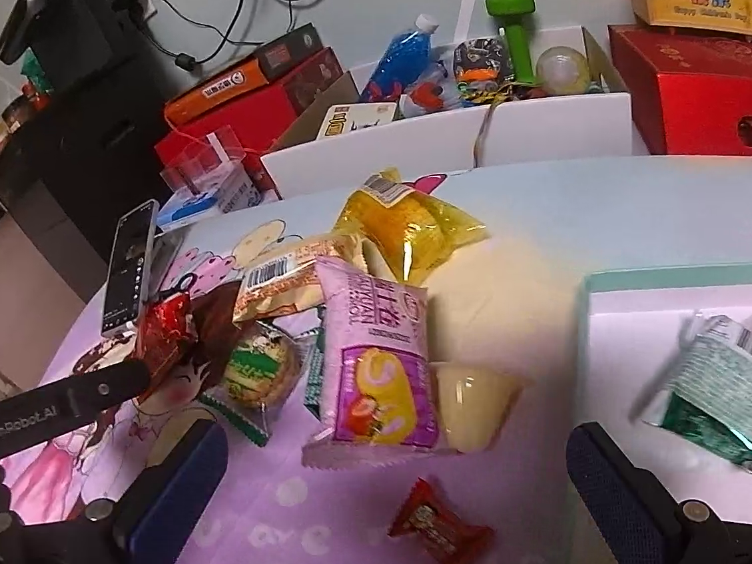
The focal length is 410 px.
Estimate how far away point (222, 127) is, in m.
0.563
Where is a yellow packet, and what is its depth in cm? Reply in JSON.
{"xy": [410, 226], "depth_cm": 25.9}
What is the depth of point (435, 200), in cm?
26.6
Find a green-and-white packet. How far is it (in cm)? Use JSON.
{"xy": [727, 386], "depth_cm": 12.6}
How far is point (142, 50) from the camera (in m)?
0.608
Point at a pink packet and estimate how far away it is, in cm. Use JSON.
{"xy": [380, 359], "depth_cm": 17.0}
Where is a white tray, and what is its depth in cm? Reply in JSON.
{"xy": [607, 353], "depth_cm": 18.9}
